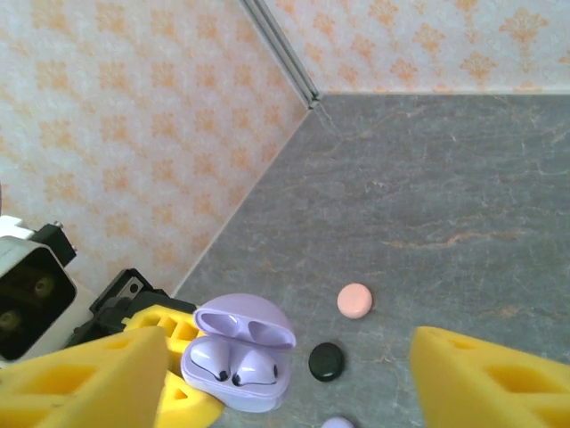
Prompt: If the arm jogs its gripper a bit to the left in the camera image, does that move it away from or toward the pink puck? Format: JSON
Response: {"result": "away from"}

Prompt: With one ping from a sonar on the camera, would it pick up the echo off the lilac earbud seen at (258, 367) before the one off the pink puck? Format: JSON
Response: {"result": "yes"}

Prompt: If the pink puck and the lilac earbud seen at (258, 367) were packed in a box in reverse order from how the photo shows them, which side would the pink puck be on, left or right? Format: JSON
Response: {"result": "left"}

